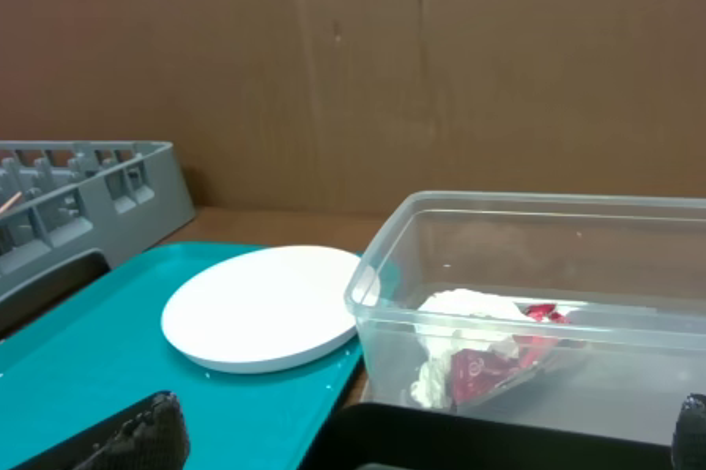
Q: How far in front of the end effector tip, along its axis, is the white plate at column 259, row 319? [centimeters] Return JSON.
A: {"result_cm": 30.3}
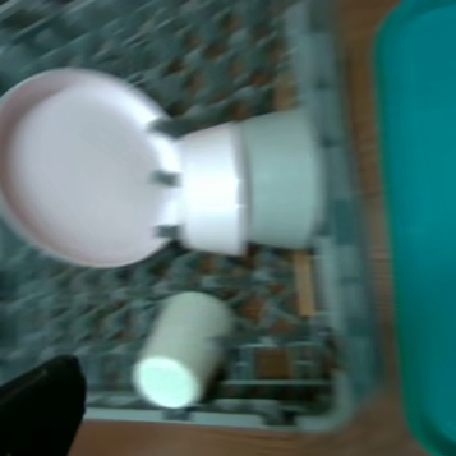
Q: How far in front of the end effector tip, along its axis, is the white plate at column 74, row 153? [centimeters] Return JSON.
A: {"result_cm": 32.6}
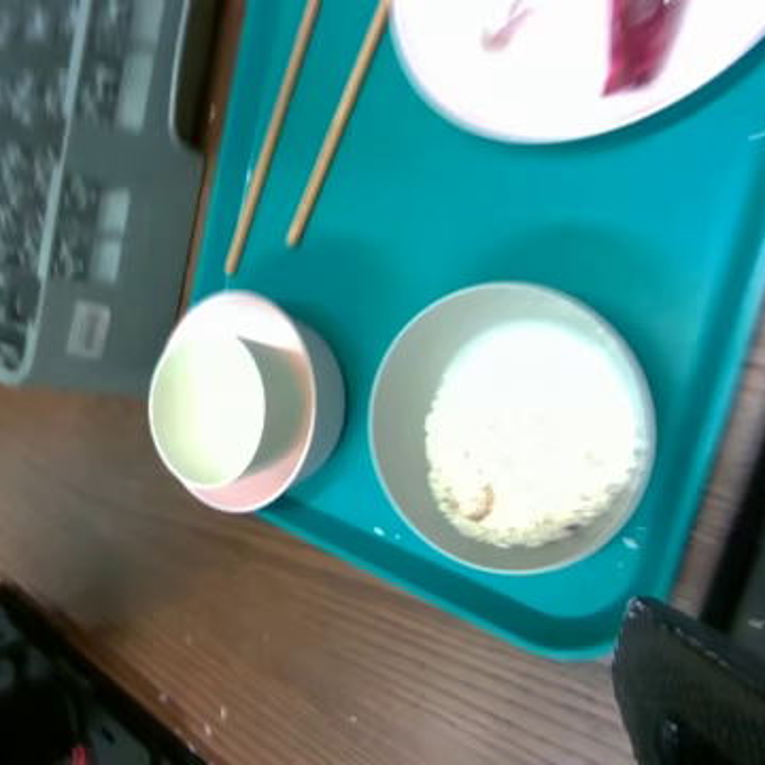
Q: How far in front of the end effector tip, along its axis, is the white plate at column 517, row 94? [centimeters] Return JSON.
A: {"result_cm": 27.7}
